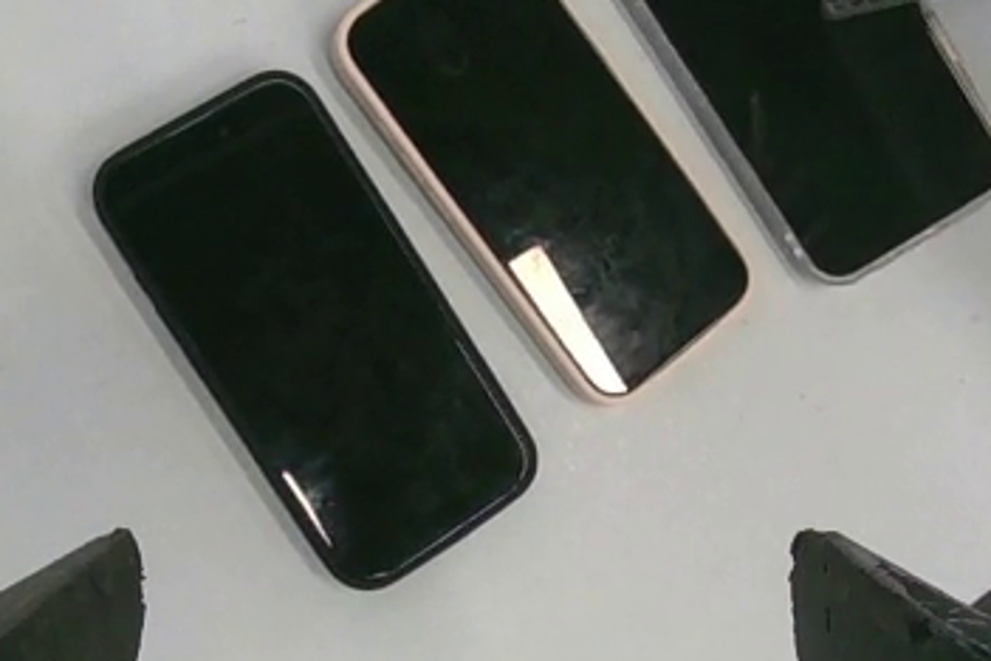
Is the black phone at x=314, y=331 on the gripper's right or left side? left
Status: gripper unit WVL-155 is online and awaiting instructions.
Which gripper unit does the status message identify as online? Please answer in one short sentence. The gripper unit identified as online is WVL-155.
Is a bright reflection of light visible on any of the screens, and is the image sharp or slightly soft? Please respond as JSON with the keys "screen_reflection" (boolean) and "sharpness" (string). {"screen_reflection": true, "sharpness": "slightly soft"}
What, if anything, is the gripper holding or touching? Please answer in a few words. Nothing; the gripper is empty.
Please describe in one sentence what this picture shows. Three smartphones with dark screens, in black, pale pink and clear-looking cases, lie side by side on a light grey surface, with the two dark jaws of a gripper visible at the lower corners.
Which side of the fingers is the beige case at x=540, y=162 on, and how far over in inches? 0.9 inches right
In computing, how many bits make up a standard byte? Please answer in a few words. Eight bits.
